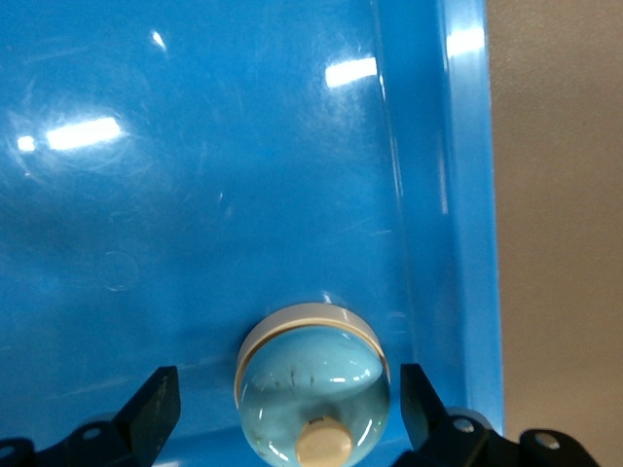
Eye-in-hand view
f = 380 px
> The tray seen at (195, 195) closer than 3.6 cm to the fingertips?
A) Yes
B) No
B
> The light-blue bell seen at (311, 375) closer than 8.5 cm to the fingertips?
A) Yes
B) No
A
